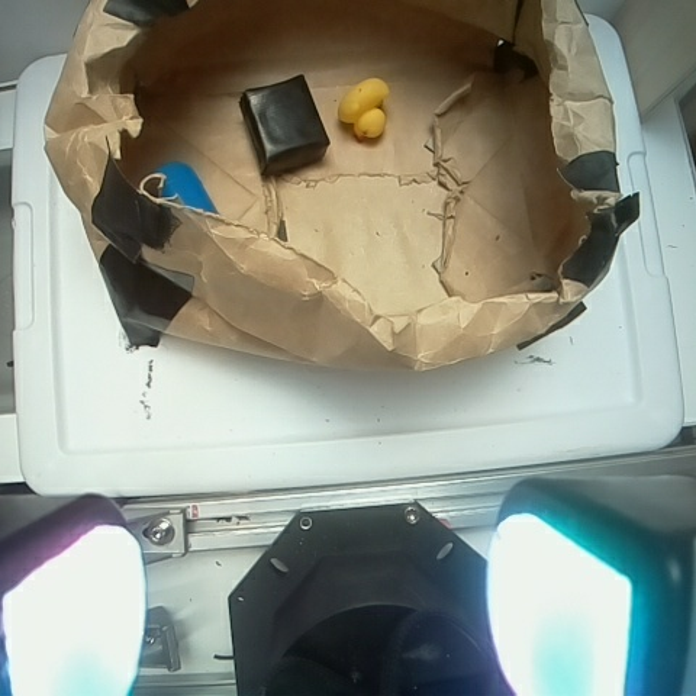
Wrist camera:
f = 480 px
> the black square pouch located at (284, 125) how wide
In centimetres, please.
Around 4.3cm across.
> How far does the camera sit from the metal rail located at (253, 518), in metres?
It's about 0.279m away.
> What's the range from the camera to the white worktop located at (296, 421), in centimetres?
28.3cm or so.
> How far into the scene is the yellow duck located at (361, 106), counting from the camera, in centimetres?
28.5cm.
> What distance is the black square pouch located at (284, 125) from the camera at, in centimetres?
That's 27.9cm.
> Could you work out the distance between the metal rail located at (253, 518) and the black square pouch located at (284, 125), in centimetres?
Straight line: 23.2cm.
